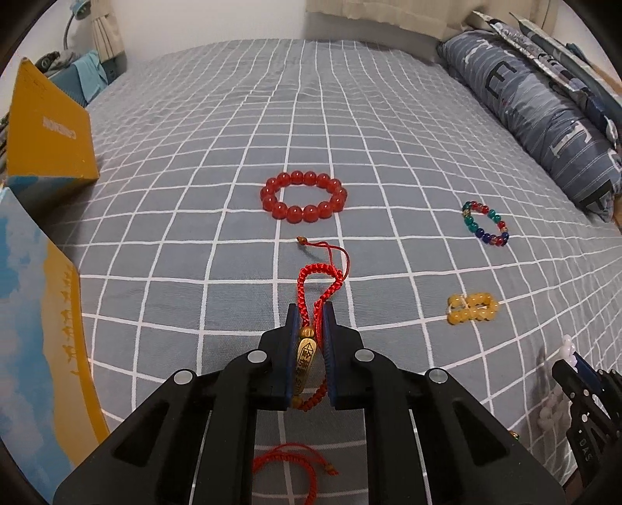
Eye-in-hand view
What's the distance from my viewpoint to the spot at pixel 330,72? Around 521 millimetres.
Which would the camera see as farther away: the spot at pixel 310,223 or the spot at pixel 243,110? The spot at pixel 243,110 is the farther one.
Is the spot at pixel 338,388 more than 50 millimetres from where the picture was taken? Write 1 for yes and 0 for no. 1
Camera-wise, the spot at pixel 458,95 or the spot at pixel 145,197, which is closer? The spot at pixel 145,197, it seems.
Compute the norm of the vector from the spot at pixel 458,95 to the spot at pixel 310,223. Close to 804 millimetres.
the depth at the spot at pixel 372,204? It's about 215 millimetres away.
